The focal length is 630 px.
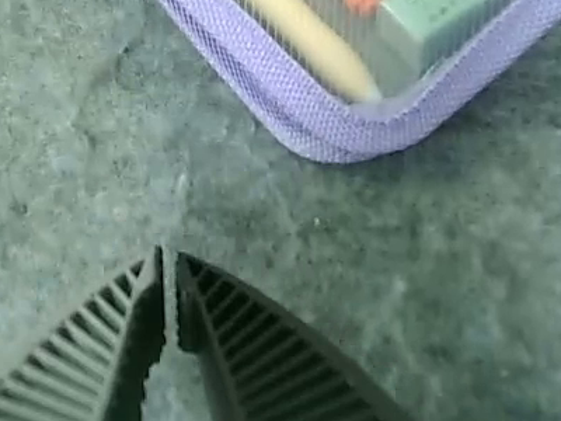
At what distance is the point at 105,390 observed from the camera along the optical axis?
8.7cm

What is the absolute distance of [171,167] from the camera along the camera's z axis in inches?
6.48

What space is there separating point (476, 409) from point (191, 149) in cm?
9.1

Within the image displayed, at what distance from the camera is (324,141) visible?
0.508ft

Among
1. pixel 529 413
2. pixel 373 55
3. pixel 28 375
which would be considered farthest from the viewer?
pixel 373 55

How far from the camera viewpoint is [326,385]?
0.095 metres

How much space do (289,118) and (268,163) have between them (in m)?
0.013

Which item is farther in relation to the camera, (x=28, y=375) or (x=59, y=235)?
(x=59, y=235)

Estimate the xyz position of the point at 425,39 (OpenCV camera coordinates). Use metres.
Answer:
(0.038, -0.045, 0.168)

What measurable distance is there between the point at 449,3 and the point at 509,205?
55 millimetres

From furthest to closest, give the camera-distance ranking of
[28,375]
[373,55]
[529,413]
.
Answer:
[373,55] → [529,413] → [28,375]

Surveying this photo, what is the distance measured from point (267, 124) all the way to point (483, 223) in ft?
0.189

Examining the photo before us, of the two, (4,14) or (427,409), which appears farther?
(4,14)

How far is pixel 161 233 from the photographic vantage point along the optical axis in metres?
0.161

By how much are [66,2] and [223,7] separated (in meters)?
0.055

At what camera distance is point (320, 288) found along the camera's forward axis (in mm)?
156

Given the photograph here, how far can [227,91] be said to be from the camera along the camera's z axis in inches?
6.66

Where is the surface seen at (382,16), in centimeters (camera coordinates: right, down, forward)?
(2.7, -5.2, 17.1)

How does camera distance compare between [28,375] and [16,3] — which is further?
[16,3]

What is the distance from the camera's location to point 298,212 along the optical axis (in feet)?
0.527

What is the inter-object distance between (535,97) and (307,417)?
0.369 feet

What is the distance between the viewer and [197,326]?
0.118 metres

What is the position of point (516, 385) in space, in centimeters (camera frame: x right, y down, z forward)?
(5.2, 3.8, 15.1)
